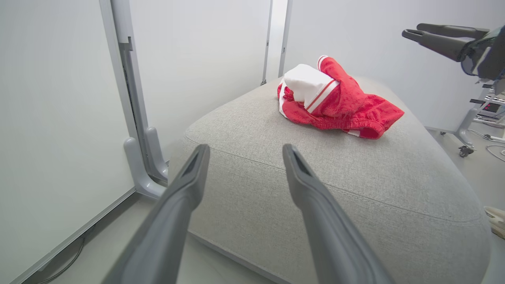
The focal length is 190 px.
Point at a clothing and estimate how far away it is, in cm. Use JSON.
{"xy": [339, 107], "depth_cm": 31.5}
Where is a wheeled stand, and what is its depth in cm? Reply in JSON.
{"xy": [465, 134], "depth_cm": 112.9}
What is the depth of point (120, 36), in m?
0.456
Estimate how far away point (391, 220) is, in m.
0.241
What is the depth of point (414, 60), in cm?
108.4
